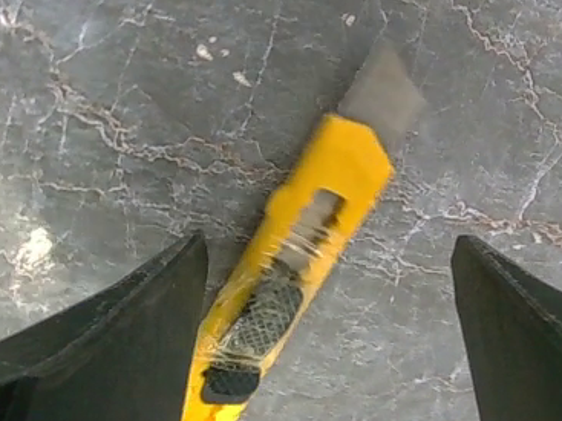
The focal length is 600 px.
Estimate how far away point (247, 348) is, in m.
0.151
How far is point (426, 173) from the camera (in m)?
0.167
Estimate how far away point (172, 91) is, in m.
0.135
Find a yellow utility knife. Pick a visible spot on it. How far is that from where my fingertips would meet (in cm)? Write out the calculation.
Where the fingertips would meet: at (328, 250), depth ≈ 14.9 cm
Yellow utility knife: at (313, 215), depth ≈ 14.7 cm
Forward = object depth - fingertip depth = 14.7 - 14.9 = -0.2 cm
Right of the fingertips ≈ -0.4 cm
Down from the fingertips ≈ -0.9 cm
Straight-line distance = √(forward² + right² + down²) = √((-0.2)² + (-0.4)² + (-0.9)²) = 1.0 cm
